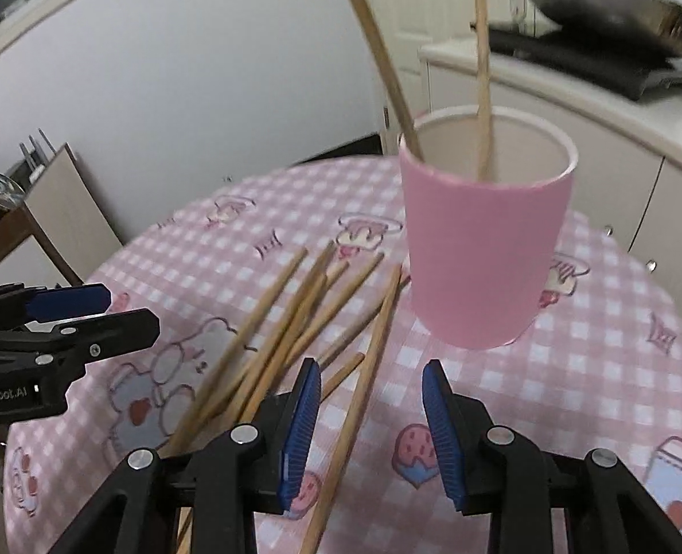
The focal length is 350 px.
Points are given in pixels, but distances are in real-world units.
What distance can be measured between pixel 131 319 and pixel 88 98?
4.846 ft

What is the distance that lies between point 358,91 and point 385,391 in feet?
5.438

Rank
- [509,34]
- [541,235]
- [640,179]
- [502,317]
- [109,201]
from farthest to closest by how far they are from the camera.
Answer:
[109,201] → [509,34] → [640,179] → [502,317] → [541,235]

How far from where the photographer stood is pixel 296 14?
1.183 metres

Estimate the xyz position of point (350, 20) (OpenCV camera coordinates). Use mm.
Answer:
(20, -1141, 1280)

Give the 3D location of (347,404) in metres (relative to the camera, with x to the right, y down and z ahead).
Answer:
(0.003, 0.068, 0.182)

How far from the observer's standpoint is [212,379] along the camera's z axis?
20.5cm

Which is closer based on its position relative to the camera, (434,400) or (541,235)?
(434,400)

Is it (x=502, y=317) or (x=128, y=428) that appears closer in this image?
(x=502, y=317)

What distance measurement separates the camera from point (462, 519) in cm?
12.7

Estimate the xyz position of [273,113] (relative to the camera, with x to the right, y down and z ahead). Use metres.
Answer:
(-0.311, -0.724, 1.447)

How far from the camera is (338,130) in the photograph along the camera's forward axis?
5.359ft

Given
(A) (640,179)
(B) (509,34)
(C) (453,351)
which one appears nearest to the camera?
(C) (453,351)

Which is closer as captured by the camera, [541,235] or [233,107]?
[541,235]

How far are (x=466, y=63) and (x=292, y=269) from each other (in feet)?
1.225

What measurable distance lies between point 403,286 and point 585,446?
15.0 centimetres

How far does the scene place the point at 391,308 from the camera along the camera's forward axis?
22.0 cm

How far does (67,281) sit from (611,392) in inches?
46.63

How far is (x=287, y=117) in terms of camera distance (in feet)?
4.874

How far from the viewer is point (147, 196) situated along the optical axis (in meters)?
1.405

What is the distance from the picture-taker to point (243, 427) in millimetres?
82

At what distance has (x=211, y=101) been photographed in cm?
128.9

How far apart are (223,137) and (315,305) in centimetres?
143.0
